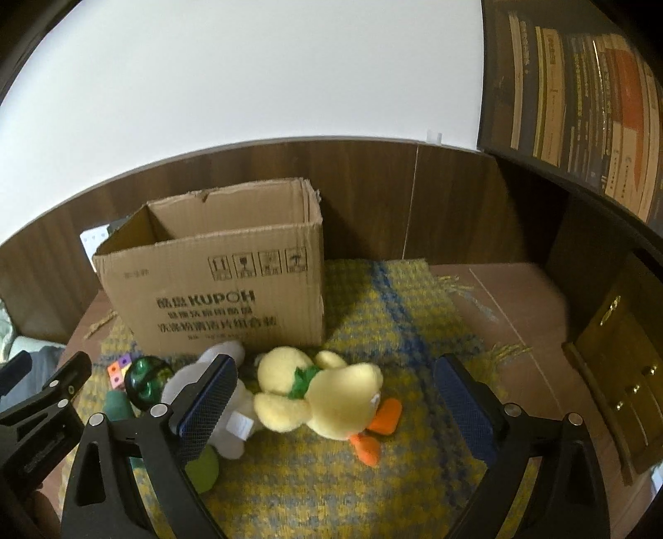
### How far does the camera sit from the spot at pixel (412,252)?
41.9 centimetres

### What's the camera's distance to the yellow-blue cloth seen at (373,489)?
16.1 centimetres

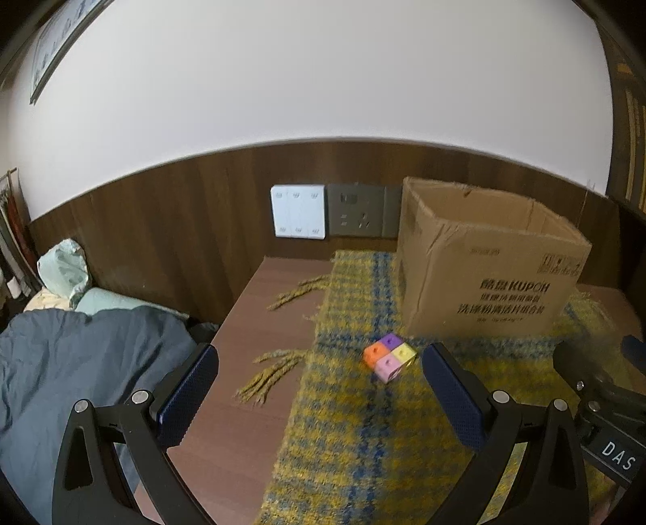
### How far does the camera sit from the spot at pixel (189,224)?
46.4 centimetres

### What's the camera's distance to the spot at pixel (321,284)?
38.5 centimetres

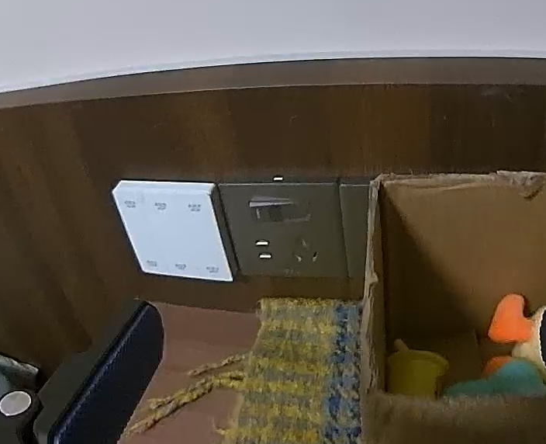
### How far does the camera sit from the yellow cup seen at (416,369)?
28.8 centimetres

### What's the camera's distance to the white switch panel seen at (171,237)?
37.3 centimetres

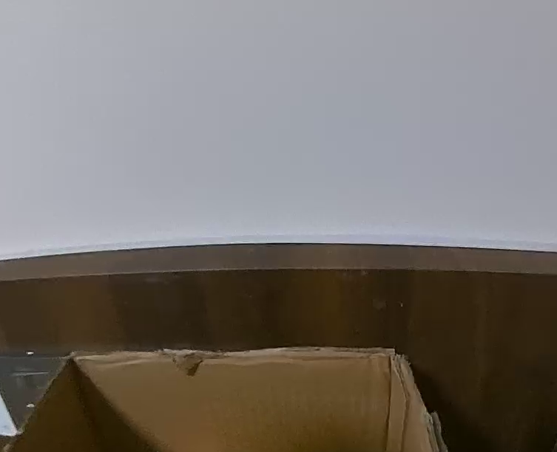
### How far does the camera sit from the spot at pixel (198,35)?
29.7 centimetres

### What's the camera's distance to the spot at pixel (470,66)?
28.1 centimetres

